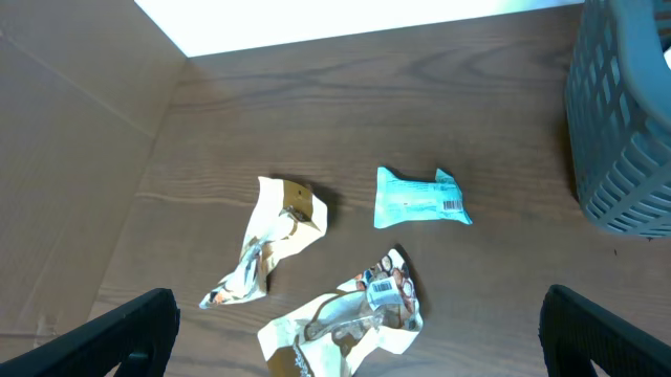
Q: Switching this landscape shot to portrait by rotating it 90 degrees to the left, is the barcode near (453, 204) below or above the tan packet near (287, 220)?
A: above
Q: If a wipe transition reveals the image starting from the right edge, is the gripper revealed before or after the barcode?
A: after
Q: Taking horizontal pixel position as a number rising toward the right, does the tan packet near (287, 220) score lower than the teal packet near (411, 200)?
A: yes
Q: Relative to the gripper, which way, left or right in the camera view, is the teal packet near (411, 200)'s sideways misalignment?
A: right
